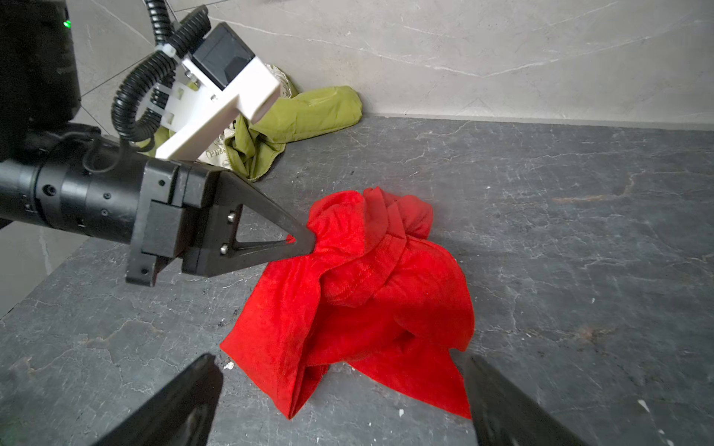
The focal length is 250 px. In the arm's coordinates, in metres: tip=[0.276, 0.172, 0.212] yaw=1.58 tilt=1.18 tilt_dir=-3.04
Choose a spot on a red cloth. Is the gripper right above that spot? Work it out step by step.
Red cloth: pixel (368, 302)
Spot straight below the gripper: (383, 416)
Gap right in the picture ~ 0.003 m
Gap up in the picture ~ 0.068 m
Picture right, in the arm's axes = (cos(yaw), sin(yaw)) = (cos(1.58), sin(1.58)) = (-0.009, 1.000)
Picture up, in the arm's axes = (-sin(yaw), cos(yaw)) = (-1.000, -0.009)
Move = gap right * picture right + gap up * picture up = 0.003 * (-0.009, 1.000) + 0.068 * (-1.000, -0.009) = (-0.068, 0.002) m
Target = tip + move = (0.276, 0.172) + (-0.068, 0.002) = (0.208, 0.174) m
Length of the move = sqrt((-0.068)**2 + 0.002**2) = 0.068 m
Lined up (within 0.02 m)? 0.068 >= 0.02, so no
